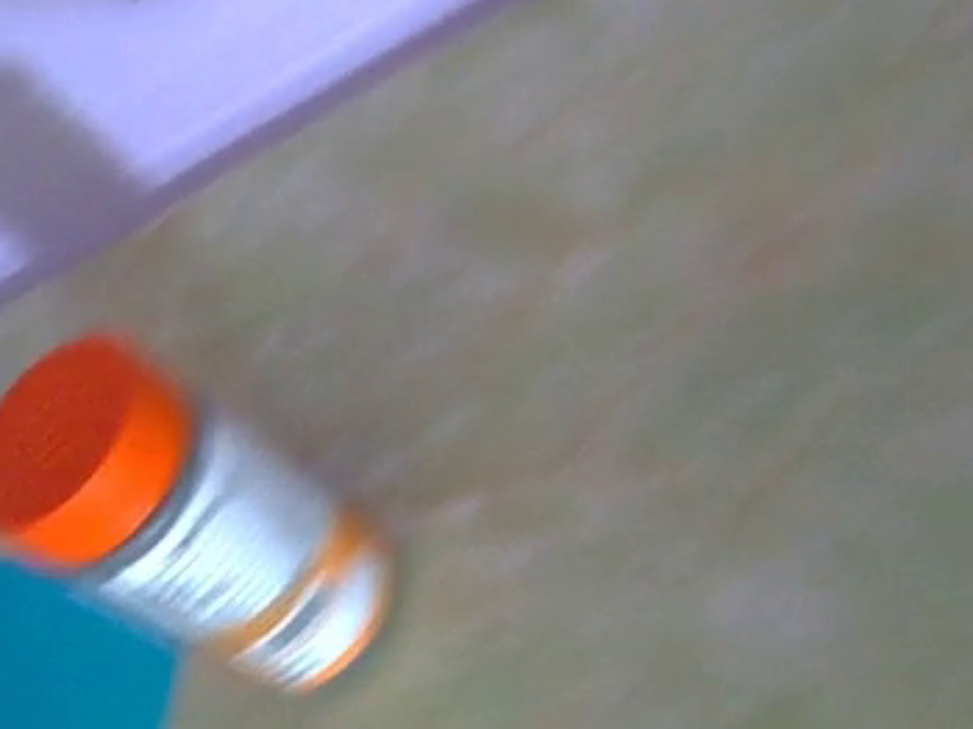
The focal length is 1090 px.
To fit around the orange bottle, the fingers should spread 0.050m.
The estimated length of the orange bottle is 0.114m.
